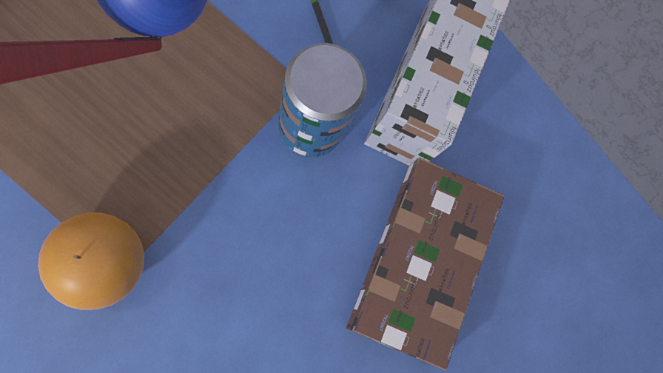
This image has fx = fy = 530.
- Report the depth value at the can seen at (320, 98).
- It's roughly 414 mm from the lens.
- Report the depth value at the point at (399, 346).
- It's roughly 469 mm from the lens.
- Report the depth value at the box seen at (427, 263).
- It's roughly 488 mm from the lens.
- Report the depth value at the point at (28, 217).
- It's roughly 480 mm from the lens.
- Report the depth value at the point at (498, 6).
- It's roughly 486 mm from the lens.
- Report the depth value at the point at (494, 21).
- It's roughly 482 mm from the lens.
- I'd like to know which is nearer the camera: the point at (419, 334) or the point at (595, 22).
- It's the point at (419, 334).
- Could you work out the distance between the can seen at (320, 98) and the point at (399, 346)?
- Somewhere around 228 mm.
